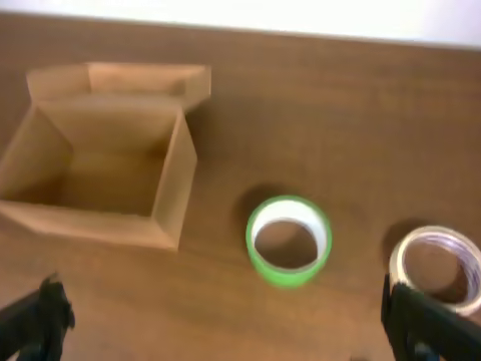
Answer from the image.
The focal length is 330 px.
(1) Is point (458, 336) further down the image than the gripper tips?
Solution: Yes.
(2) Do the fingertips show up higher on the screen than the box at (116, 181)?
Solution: No.
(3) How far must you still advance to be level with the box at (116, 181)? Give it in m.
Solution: The box at (116, 181): 0.341 m.
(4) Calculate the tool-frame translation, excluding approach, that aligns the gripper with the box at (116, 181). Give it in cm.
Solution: In the gripper's frame, pointing the fingers straight at the box at (116, 181) calls for a shift of 15.9 cm left and 12.1 cm down.
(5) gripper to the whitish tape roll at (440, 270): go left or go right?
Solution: I'm going with right.
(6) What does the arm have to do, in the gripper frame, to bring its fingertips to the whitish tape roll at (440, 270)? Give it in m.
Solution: Shift 0.240 m right, 0.175 m down and 0.221 m forward.
